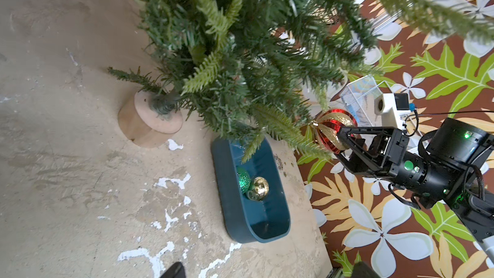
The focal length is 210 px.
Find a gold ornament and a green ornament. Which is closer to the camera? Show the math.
Gold ornament: at (257, 191), depth ≈ 45.8 cm
Green ornament: at (243, 174), depth ≈ 41.5 cm
Comparison: 41.5 < 45.8
Answer: green ornament
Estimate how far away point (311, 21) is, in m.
0.190
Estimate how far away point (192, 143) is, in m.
0.411
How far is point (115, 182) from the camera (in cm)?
27.3
